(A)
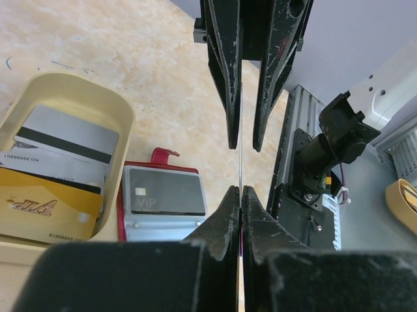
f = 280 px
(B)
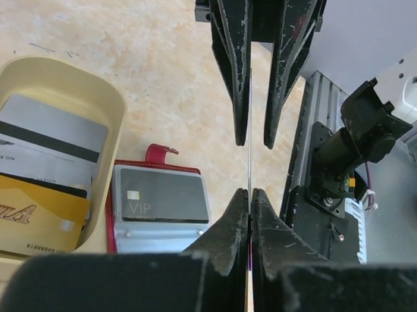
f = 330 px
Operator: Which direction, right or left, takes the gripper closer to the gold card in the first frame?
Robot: Left.
